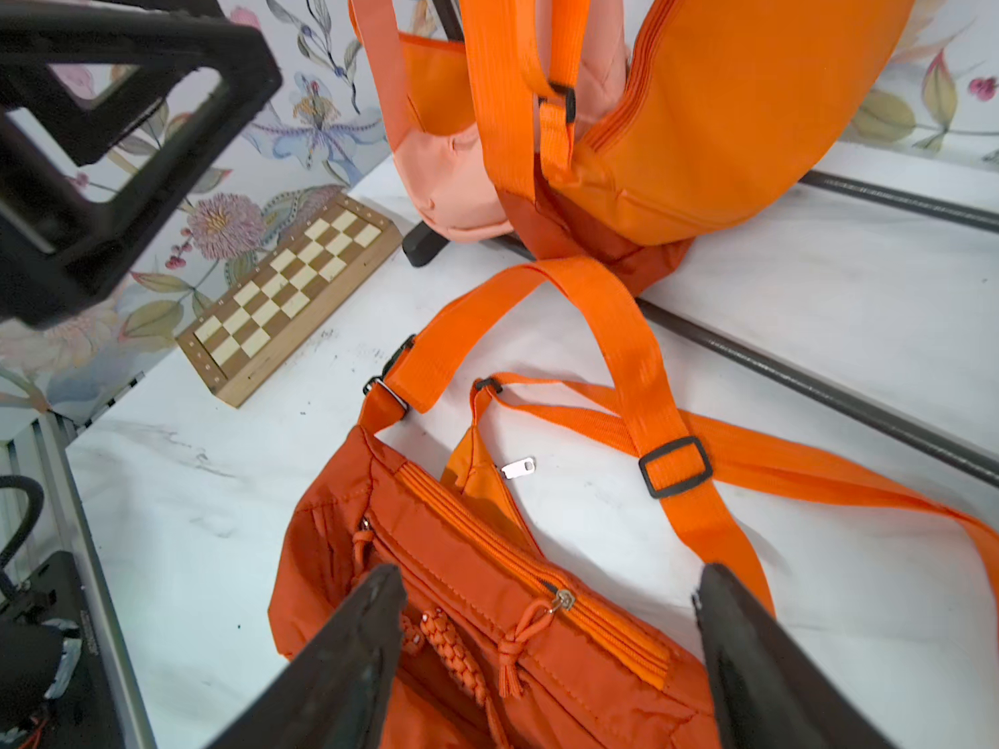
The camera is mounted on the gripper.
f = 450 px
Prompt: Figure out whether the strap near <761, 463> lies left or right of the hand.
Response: Right.

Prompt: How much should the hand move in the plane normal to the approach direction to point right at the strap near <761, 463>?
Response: Right by 138 mm; down by 113 mm.

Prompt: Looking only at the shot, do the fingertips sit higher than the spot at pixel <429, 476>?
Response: No.

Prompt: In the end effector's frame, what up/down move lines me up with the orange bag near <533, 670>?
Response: Down by 182 mm.

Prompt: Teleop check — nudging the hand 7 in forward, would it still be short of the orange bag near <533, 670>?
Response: No.

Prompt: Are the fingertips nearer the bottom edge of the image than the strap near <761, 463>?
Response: Yes.

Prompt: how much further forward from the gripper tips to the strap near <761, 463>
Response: Around 168 mm.

